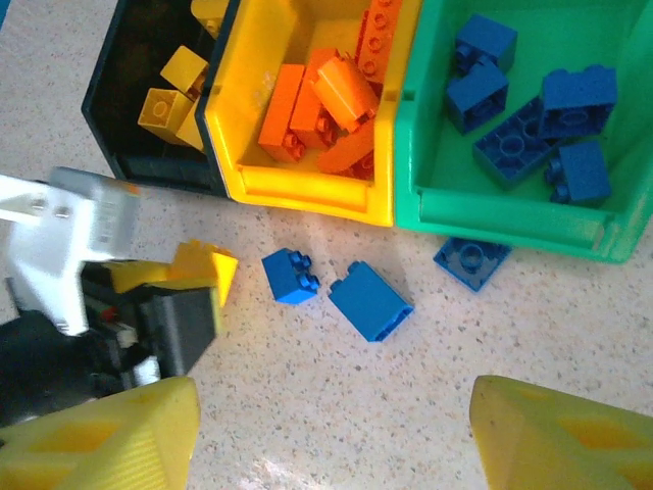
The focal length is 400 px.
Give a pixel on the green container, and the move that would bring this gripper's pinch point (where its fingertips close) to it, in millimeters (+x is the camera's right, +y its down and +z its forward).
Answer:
[509,209], offset (94, -55, 115)

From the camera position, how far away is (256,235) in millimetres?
312

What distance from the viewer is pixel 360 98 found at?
250mm

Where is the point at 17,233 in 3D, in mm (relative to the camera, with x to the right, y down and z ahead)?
(-148, -8, 189)

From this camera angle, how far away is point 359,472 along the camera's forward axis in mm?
249

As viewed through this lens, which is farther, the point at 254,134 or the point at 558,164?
the point at 254,134

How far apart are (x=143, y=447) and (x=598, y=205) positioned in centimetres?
23.3

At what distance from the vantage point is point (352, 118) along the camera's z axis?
0.832 feet

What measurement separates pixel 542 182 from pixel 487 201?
56mm

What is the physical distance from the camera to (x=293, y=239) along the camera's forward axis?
0.984ft

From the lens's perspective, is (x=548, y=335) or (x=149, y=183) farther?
(x=149, y=183)

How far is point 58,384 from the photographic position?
18.3cm

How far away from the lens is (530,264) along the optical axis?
23.9 centimetres

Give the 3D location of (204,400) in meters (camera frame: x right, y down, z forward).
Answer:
(-0.092, 0.114, 0.298)

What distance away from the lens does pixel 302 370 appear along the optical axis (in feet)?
0.905

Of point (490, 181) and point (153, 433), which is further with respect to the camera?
point (490, 181)

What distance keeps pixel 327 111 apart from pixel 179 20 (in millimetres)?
184

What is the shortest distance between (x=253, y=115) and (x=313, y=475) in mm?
244
